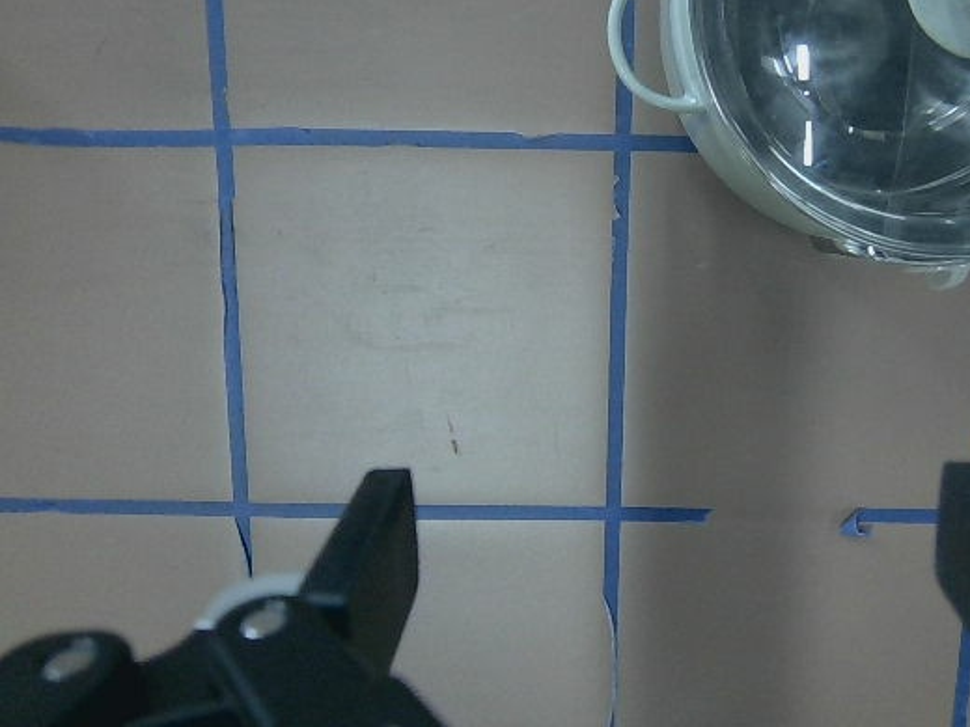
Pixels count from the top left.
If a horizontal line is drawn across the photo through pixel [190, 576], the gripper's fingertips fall above it.
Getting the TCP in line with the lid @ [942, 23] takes 11.5 cm to the right and 9.8 cm up.
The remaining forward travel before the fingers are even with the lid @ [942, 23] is 21.5 cm.
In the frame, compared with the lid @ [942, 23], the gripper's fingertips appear lower.
